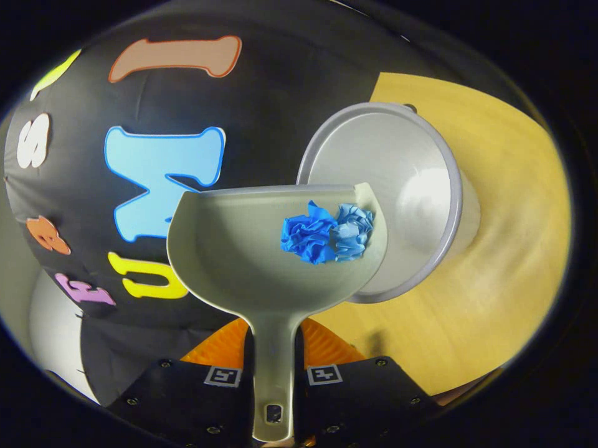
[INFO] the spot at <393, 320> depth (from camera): 39.0 cm
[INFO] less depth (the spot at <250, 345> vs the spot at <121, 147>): The spot at <250, 345>
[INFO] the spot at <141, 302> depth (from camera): 60.8 cm
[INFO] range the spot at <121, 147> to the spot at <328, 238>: 52.6 cm
